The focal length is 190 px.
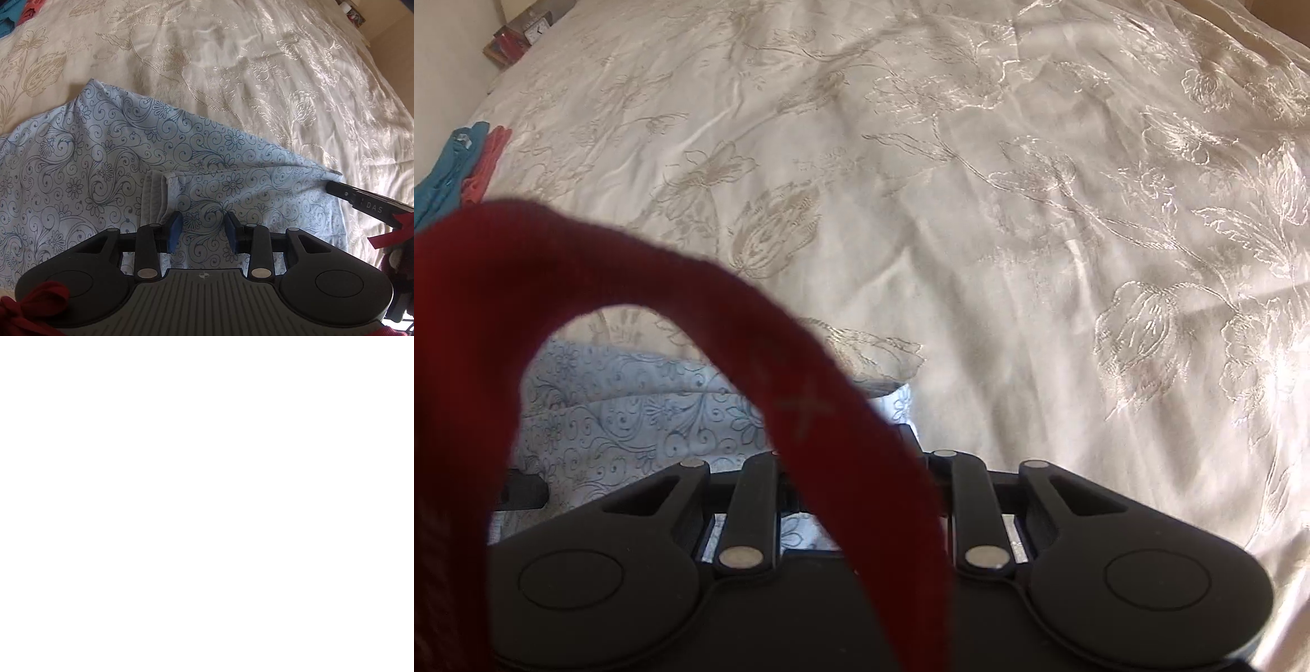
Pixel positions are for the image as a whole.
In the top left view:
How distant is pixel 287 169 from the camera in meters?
0.19

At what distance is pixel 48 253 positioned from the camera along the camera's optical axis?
112 millimetres

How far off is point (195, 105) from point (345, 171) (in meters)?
0.26

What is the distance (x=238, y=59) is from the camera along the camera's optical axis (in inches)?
8.59

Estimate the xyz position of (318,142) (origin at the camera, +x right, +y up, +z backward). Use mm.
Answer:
(163, 45, -237)

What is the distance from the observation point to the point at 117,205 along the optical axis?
0.459ft

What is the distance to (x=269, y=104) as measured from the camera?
0.721 ft

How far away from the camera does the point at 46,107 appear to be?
133 mm

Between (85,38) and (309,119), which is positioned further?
(309,119)

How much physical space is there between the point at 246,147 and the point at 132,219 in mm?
123

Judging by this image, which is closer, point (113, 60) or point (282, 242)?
point (282, 242)

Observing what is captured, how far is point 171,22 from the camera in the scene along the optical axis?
0.20m

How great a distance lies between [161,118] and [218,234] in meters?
0.11

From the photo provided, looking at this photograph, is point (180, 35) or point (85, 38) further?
point (180, 35)

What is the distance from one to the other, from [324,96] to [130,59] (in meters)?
0.30

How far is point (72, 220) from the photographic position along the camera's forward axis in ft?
0.42

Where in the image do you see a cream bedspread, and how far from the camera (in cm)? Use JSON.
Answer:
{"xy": [258, 77], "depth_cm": 22.2}

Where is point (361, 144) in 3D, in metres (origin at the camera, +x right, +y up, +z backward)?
(0.308, 0.057, -0.283)

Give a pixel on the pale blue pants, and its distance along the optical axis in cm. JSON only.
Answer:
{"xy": [90, 160], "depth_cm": 13.7}
